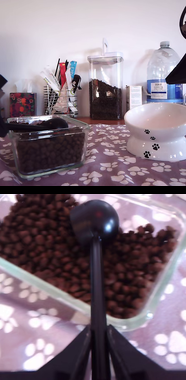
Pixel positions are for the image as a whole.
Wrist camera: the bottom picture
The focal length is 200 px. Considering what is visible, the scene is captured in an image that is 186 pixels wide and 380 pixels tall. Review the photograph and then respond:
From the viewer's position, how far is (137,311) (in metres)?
0.15

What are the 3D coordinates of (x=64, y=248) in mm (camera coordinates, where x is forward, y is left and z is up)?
(203, 29, 39)

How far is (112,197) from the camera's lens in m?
0.28

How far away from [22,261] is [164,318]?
5.76 inches

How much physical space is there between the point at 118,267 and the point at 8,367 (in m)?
0.14

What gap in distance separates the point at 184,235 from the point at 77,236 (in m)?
0.09

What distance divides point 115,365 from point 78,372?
20 millimetres

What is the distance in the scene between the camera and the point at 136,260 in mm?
170

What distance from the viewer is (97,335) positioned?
0.373ft

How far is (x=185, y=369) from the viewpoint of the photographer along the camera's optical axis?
0.571 ft

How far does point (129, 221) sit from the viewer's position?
254mm

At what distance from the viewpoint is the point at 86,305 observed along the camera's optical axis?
16.2 cm

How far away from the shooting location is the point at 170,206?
0.25m

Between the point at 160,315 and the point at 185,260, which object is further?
the point at 185,260

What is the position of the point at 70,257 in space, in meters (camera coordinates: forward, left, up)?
(0.197, 0.022, 0.029)

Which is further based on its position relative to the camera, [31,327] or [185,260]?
[185,260]

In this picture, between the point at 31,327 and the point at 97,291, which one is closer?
the point at 97,291
